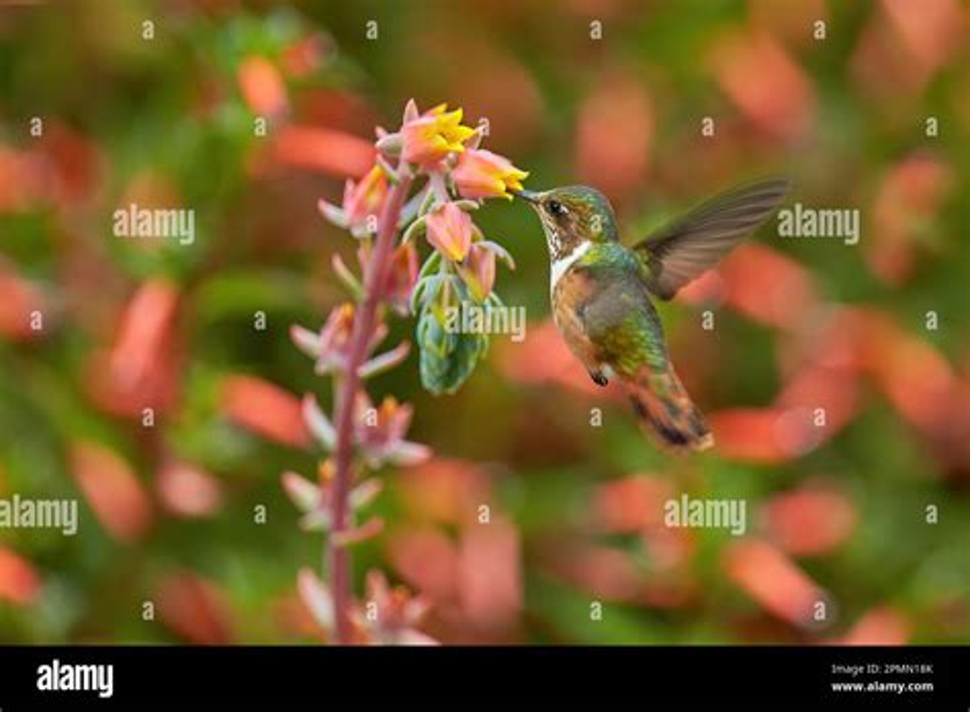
closer to camera: the flower stalk at x=365, y=332 or the surface at x=666, y=541?

Pretty sure it's the flower stalk at x=365, y=332.

Let me know the depth of the blurred orange flower at x=774, y=582.

It's 34.8 inches away.

How much more depth does the surface at x=880, y=555 have than the surface at x=619, y=281?

Approximately 12.4 inches.

Distance of the hovering hummingbird at x=629, y=287 from the lens?

Approximately 24.6 inches.

Need depth of the pink flower stem from the camera.

The pink flower stem sits about 21.4 inches away.

Tell me the distance between the camera and the surface at x=179, y=29.

Its depth is about 36.6 inches.

how far apart the surface at x=619, y=281 and the flower stalk at x=365, y=332

roughly 3.6 inches

